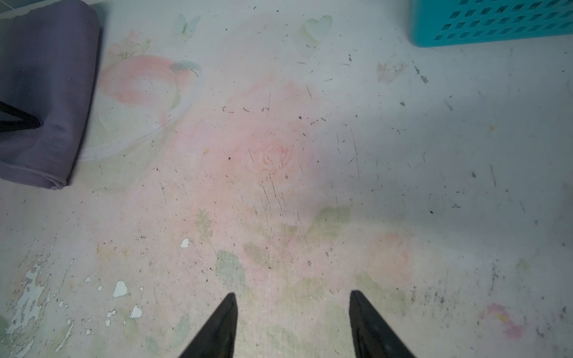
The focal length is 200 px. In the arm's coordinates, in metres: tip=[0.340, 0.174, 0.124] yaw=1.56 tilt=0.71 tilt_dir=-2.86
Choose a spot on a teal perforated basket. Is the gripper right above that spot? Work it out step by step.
Teal perforated basket: at (444, 21)
Going straight down, the gripper lands at: (316, 263)
Error right in the image ≈ 0.119 m
Error up in the image ≈ 0.195 m
Image right, in the arm's axes = (cos(yaw), sin(yaw)) = (cos(1.56), sin(1.56)) = (0.011, 1.000)
Image up, in the arm's axes = (-sin(yaw), cos(yaw)) = (-1.000, 0.011)
Move = error right × image right + error up × image up = 0.119 × (0.011, 1.000) + 0.195 × (-1.000, 0.011) = (-0.194, 0.121) m
Target = tip + move = (0.340, 0.174) + (-0.194, 0.121) = (0.146, 0.295) m
Length of the move = √((-0.194)² + 0.121²) = 0.229 m
Lined up (within 0.02 m)? 0.229 ≥ 0.02, so no
